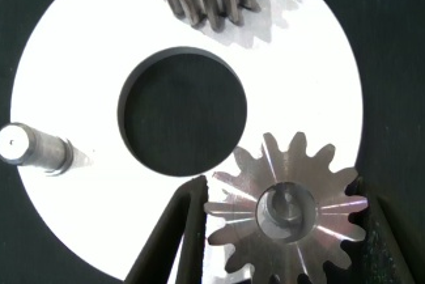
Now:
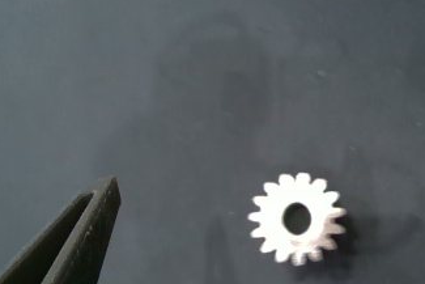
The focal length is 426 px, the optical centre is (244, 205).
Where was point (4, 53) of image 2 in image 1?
out of view
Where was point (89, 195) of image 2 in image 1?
on the gripper
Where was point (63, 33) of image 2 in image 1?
out of view
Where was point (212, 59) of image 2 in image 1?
out of view
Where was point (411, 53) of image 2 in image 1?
out of view
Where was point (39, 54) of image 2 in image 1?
out of view
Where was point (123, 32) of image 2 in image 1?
out of view
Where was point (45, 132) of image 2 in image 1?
out of view
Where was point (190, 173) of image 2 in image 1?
out of view
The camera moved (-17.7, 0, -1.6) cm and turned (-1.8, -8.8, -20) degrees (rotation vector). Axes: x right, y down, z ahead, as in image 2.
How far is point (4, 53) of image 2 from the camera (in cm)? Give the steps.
Match in image 1: out of view, so can't triangulate
Depth by eye: about 25.5 cm
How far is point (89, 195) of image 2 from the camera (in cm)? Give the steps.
Match in image 1: it moves with the camera, so can't triangulate
Depth by eye: about 11.3 cm
